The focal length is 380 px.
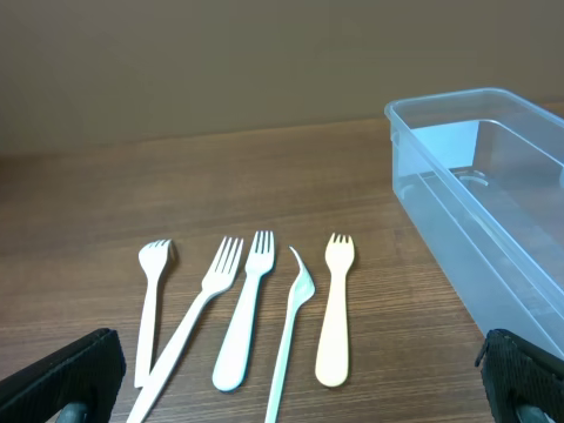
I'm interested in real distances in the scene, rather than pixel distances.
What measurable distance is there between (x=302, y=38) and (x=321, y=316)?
403mm

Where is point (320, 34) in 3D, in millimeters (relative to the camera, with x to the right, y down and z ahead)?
(54, -248, 532)

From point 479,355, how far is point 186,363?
20.9 cm

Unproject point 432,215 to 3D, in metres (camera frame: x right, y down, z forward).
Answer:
(0.126, 0.003, 0.311)

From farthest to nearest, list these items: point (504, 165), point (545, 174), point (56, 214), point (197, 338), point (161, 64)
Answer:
point (161, 64)
point (56, 214)
point (504, 165)
point (545, 174)
point (197, 338)

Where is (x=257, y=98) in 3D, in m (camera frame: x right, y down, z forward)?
(-0.036, -0.174, 0.588)

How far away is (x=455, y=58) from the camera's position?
54.6cm

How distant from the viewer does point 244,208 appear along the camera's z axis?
43.9 centimetres

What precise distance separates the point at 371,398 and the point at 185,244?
0.779 ft

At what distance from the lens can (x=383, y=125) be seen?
0.58 metres

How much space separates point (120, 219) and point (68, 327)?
0.15 m

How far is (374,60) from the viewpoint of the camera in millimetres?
551

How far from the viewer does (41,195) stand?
1.710ft

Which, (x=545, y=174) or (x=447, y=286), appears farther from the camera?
(x=545, y=174)

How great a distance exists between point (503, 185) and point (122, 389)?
0.41 metres

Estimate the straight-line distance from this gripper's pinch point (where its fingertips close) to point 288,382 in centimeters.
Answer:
18.5

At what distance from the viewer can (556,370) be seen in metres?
0.07

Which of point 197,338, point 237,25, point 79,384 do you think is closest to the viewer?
point 79,384

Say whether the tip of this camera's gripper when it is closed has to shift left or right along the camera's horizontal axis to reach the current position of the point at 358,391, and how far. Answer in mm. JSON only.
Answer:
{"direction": "right", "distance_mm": 46}

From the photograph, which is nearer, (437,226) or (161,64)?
(437,226)

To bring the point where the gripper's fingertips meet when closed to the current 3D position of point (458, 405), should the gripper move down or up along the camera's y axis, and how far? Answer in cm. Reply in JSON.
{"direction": "down", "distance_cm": 8.8}

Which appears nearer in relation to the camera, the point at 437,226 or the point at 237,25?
the point at 437,226

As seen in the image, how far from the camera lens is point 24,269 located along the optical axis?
39.7cm

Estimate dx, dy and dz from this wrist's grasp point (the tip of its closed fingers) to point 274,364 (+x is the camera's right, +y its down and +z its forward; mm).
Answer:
(-10, 76, 177)

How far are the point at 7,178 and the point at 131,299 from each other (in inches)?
14.82

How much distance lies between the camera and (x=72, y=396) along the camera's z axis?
79 millimetres

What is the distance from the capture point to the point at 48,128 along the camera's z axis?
0.62 metres
